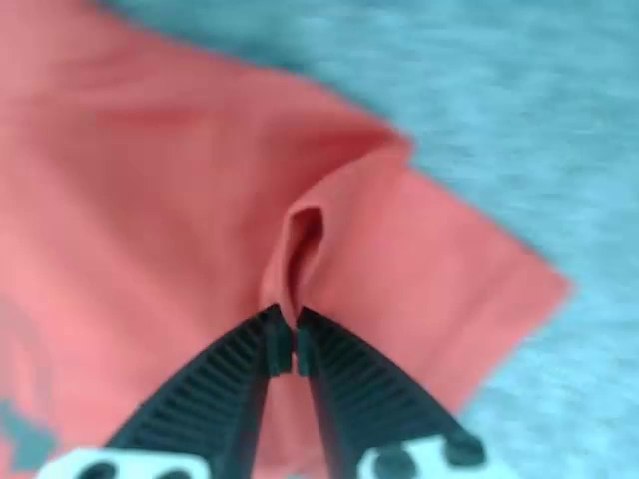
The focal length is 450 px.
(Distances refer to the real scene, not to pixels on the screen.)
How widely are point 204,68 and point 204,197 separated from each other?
0.038m

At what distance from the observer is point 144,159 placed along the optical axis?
0.143 m

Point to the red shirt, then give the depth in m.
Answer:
(151, 200), 0.146 m

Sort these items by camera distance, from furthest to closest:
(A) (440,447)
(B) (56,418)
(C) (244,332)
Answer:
(B) (56,418) > (C) (244,332) > (A) (440,447)

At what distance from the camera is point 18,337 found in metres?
0.162

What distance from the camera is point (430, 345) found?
0.481ft

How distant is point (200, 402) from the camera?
0.093 metres

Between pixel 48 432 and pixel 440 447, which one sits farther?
pixel 48 432

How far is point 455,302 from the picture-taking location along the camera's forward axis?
0.143 metres

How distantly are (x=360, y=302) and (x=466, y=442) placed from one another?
7.0 centimetres

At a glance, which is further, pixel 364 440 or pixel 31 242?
pixel 31 242

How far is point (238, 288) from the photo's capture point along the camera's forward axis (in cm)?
15.1

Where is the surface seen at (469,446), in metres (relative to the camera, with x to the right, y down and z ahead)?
(0.027, 0.036, 0.077)

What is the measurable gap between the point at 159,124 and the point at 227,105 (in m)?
0.023

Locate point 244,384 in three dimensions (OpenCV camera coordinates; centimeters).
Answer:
(-1.5, 3.3, 9.9)

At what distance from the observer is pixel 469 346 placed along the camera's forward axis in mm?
145

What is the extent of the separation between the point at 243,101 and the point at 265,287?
59mm

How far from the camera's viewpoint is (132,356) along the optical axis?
159 mm
